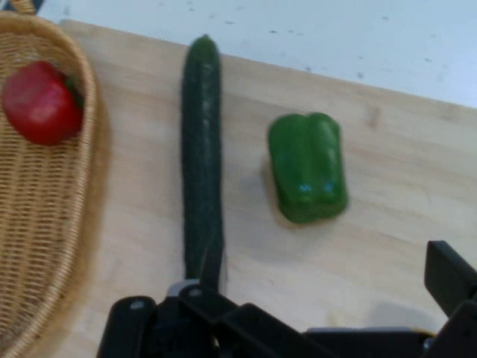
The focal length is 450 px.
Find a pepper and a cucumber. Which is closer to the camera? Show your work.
Pepper: pixel (308, 166), depth ≈ 35.4 cm
Cucumber: pixel (202, 157), depth ≈ 40.0 cm
Comparison: 35.4 < 40.0
Closer: pepper
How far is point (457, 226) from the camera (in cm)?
37.1
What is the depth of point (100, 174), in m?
0.432
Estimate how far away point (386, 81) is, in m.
0.439
